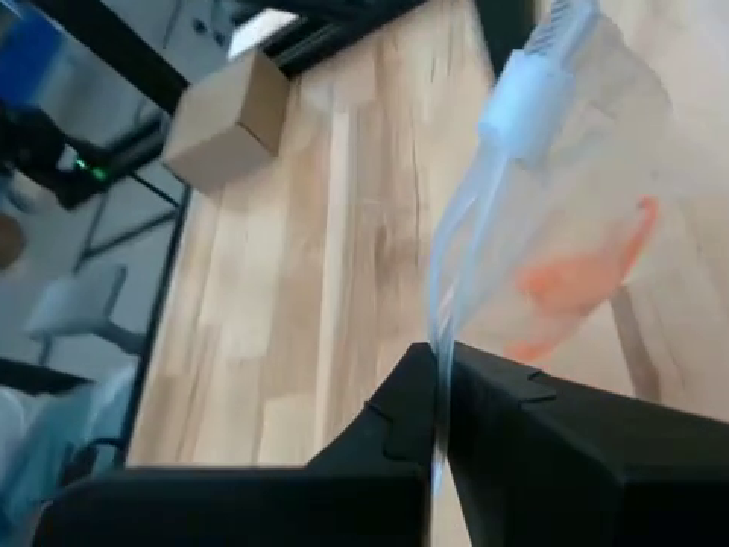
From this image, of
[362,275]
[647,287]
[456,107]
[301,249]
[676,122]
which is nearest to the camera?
[647,287]

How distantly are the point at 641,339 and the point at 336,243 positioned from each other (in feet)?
0.70

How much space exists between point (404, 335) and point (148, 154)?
0.47 meters

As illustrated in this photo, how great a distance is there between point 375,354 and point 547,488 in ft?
0.81

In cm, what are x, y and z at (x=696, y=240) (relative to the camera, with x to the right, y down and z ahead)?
(15.5, -1.5, 22.1)

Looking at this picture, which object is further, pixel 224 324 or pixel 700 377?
pixel 224 324

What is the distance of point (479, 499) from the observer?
2.95 inches

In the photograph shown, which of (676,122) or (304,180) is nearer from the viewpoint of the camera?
(676,122)

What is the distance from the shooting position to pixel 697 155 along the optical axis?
239mm

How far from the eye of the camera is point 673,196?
0.24 meters

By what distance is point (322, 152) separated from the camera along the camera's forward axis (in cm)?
42.8

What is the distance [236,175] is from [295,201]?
104 millimetres

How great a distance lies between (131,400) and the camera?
420 millimetres

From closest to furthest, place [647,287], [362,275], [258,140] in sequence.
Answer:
[647,287] < [362,275] < [258,140]

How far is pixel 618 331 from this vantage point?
0.22 meters

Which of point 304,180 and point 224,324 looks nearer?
point 224,324

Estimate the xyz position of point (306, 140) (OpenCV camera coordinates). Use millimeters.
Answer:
(-53, -121, 452)

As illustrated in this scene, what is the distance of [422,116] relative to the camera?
374 mm

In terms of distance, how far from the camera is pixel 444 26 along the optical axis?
413 mm

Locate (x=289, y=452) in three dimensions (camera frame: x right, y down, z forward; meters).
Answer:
(-0.045, 0.109, 0.299)

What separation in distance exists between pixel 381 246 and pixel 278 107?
23.4cm

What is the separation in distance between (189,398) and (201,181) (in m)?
0.23

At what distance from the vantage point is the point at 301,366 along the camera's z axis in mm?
326
